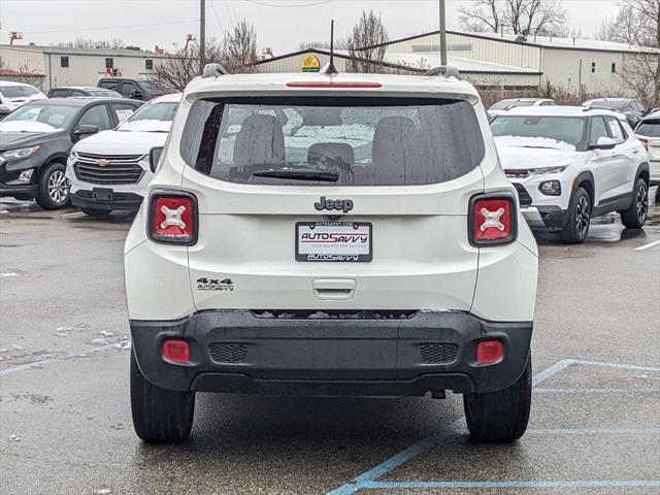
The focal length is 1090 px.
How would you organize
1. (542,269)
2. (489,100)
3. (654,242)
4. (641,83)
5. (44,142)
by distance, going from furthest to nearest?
(641,83), (489,100), (44,142), (654,242), (542,269)

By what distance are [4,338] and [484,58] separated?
7054 cm

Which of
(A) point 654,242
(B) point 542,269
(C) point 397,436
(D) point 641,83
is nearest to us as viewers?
(C) point 397,436

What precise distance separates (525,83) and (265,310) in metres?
68.2

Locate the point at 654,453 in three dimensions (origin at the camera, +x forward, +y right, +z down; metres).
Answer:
(5.36, 1.59, 1.01)

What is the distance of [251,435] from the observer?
18.4ft

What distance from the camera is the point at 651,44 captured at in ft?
212

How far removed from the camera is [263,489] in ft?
15.8

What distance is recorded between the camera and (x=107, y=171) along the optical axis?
15.1m

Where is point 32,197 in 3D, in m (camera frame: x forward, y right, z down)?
(17.02, -4.62, -0.78)

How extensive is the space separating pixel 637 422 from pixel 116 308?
4.72m

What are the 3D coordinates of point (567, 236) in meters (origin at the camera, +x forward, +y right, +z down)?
(13.45, 2.92, -0.13)

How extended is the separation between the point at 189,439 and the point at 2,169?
12117 millimetres

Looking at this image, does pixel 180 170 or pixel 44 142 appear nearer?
pixel 180 170

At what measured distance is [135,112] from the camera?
17328 mm

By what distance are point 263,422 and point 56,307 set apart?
3.84 m

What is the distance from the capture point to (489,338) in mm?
4750

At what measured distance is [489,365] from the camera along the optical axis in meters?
4.77

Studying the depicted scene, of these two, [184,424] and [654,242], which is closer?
[184,424]

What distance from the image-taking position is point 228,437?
18.3ft

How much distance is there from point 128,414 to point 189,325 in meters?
1.48

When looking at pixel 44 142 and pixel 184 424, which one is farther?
pixel 44 142

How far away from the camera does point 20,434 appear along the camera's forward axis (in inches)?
219
